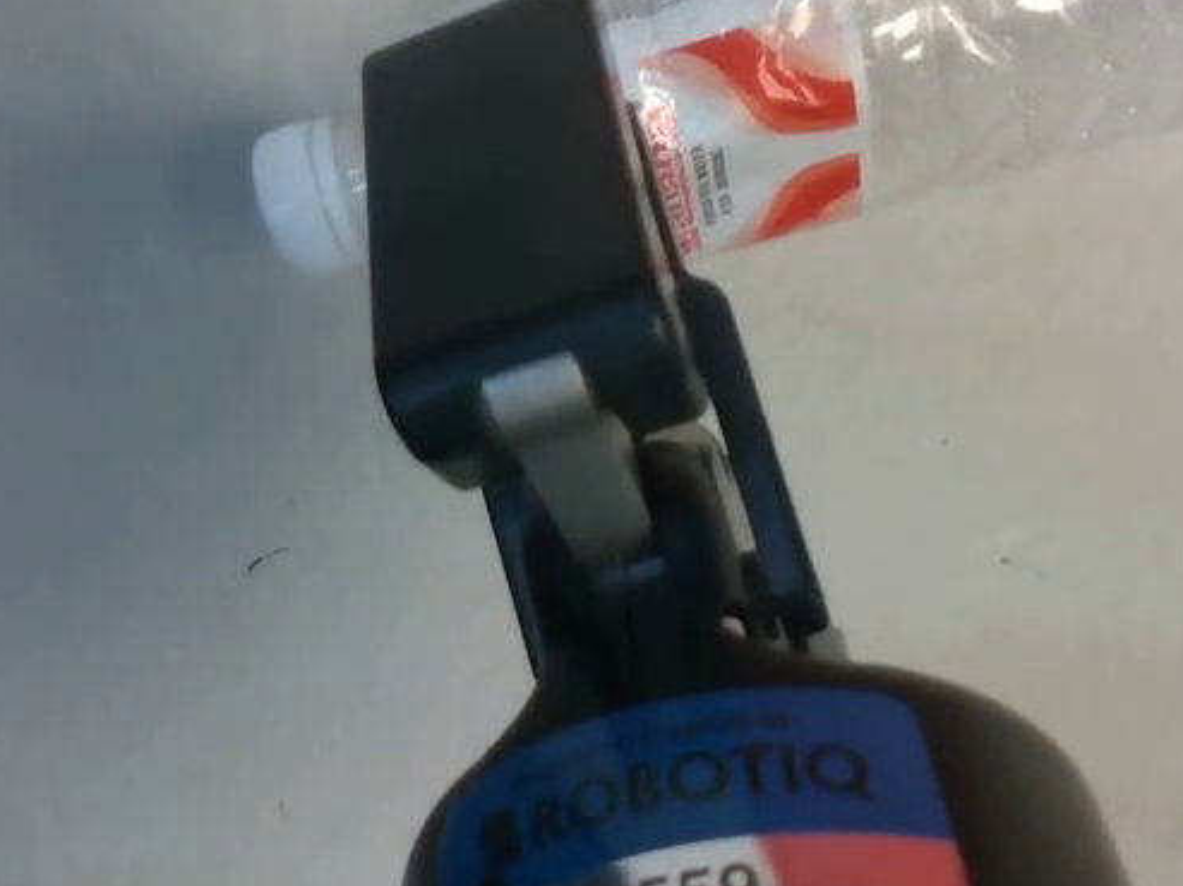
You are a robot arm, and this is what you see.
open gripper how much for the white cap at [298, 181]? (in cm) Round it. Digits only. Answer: 2
